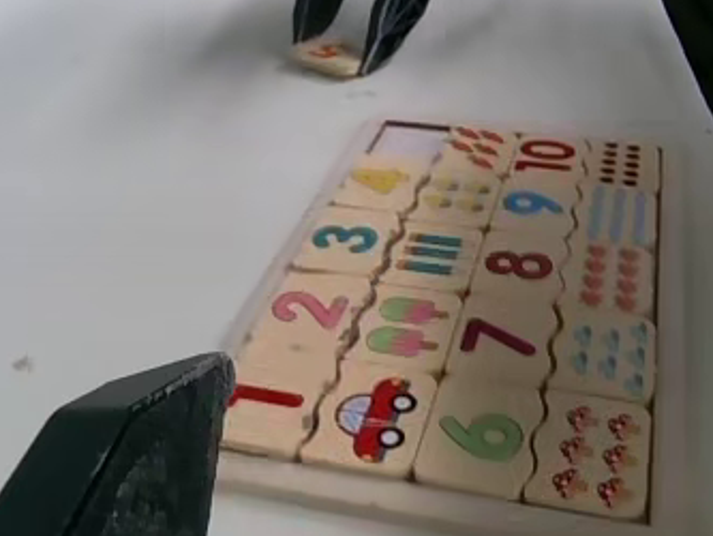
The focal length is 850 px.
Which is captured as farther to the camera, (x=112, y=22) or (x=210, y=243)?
(x=112, y=22)

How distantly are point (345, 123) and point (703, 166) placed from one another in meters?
0.148

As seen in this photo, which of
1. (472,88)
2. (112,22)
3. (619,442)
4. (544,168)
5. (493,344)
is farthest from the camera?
(112,22)

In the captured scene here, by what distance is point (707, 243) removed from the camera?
278mm

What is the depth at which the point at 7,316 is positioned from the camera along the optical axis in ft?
0.868

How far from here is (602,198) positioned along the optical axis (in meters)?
0.295

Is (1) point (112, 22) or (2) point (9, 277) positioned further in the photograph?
(1) point (112, 22)

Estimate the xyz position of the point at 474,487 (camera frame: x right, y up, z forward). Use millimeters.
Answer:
(28, -52, 195)

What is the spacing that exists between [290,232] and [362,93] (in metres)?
0.116

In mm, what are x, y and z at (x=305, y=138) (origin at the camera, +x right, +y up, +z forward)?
(-20, 53, 353)

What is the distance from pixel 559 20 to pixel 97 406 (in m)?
0.426

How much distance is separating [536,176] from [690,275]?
0.072 m

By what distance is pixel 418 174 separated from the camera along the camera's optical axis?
316 mm

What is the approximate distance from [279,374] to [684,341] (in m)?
0.116

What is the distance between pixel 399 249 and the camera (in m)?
0.276

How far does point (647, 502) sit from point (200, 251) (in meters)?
0.166

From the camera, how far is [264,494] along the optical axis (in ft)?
0.659

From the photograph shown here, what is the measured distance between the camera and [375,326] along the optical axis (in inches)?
9.64

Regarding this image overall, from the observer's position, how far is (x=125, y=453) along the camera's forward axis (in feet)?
0.234

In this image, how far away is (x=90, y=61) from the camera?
0.426m

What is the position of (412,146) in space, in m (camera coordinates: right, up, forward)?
(0.023, 0.048, 0.341)

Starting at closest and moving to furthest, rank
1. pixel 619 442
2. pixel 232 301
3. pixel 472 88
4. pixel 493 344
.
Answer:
1. pixel 619 442
2. pixel 493 344
3. pixel 232 301
4. pixel 472 88

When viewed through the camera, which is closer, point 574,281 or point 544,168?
point 574,281
